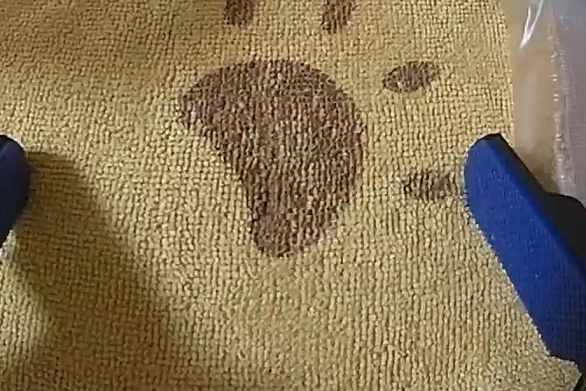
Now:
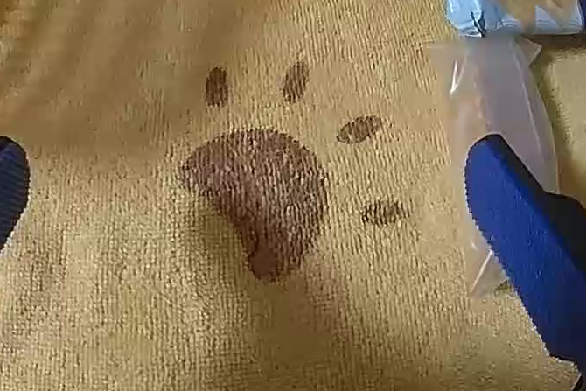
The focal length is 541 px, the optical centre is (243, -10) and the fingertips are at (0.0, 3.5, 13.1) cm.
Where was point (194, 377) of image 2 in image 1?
[162, 369]
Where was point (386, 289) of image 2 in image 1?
[423, 283]
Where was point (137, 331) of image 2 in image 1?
[97, 299]
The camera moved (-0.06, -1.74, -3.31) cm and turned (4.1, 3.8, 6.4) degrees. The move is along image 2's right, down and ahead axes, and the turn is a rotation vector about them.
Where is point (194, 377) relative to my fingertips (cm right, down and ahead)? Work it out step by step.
Same point in image 1: (162, 369)
Lens distortion: too large to triangulate
Depth ≈ 11.2 cm
Right of the camera ≈ -1.2 cm
Down from the camera ≈ 9.9 cm
Offset = (right, down, depth) - fingertips = (-1.2, 9.9, 11.2) - (0.0, 3.5, 13.1) = (-1.2, 6.4, -1.9) cm
Between the fingers? no
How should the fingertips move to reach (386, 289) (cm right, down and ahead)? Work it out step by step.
Same point in image 1: (423, 283)
Lens distortion: too large to triangulate
Depth ≈ 12.7 cm
Right of the camera ≈ 3.9 cm
Down from the camera ≈ 8.1 cm
Offset = (right, down, depth) - fingertips = (3.9, 8.1, 12.7) - (0.0, 3.5, 13.1) = (3.9, 4.6, -0.4) cm
Between the fingers? no
